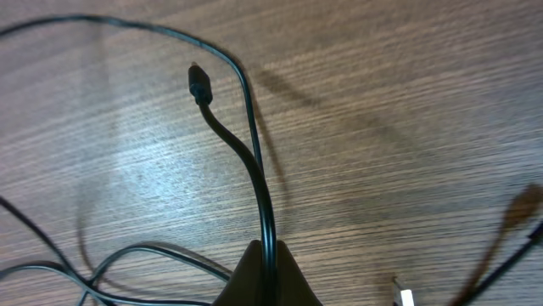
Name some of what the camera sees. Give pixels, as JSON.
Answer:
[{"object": "small plug", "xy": [197, 84]}]

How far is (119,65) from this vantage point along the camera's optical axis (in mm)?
167

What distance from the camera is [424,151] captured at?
13.5cm

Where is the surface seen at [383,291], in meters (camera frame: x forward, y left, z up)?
(0.141, -0.060, -0.072)

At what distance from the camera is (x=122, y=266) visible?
0.17 metres

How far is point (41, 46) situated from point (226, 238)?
0.565 feet

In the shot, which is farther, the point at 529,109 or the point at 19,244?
the point at 19,244

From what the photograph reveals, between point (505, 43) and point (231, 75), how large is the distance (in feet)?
0.44

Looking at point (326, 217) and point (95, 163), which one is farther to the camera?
point (95, 163)

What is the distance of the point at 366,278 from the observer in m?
0.14

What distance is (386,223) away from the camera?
14.0 centimetres

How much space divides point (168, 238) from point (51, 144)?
0.333 feet

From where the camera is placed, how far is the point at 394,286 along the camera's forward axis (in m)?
0.14

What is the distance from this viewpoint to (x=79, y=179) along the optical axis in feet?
0.58

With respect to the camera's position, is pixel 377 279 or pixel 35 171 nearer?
pixel 377 279

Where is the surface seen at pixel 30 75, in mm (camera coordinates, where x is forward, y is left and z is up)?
(180, 157, 51)

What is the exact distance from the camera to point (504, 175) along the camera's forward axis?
128 millimetres

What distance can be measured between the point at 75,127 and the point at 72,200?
1.87 inches
